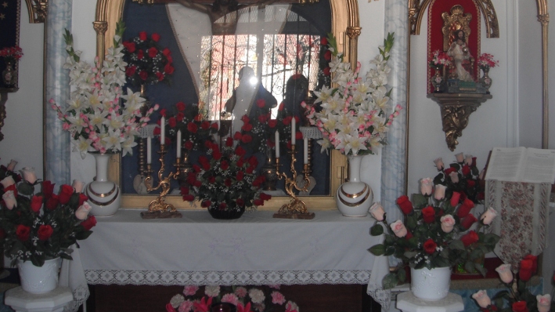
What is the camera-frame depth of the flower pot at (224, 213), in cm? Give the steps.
Edges: (207, 211), (245, 210)
Real size parallel to the image plane ≈ 28.7 cm
Apparent size = sqrt((245 - 207)^2 + (211 - 210)^2) = 38 px
Focal length ≈ 550 px
Depth = focal length * real size / apparent size = 550 * 28.7 / 38 = 415.4 cm
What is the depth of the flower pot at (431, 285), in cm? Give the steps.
Edges: (410, 283), (450, 283)
Real size parallel to the image plane ≈ 25.8 cm
Apparent size = 450 - 410 = 40 px
Depth = focal length * real size / apparent size = 550 * 25.8 / 40 = 354.8 cm
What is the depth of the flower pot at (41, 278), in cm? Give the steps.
Edges: (17, 265), (60, 265)
Real size parallel to the image plane ≈ 28.6 cm
Apparent size = 60 - 17 = 43 px
Depth = focal length * real size / apparent size = 550 * 28.6 / 43 = 365.8 cm
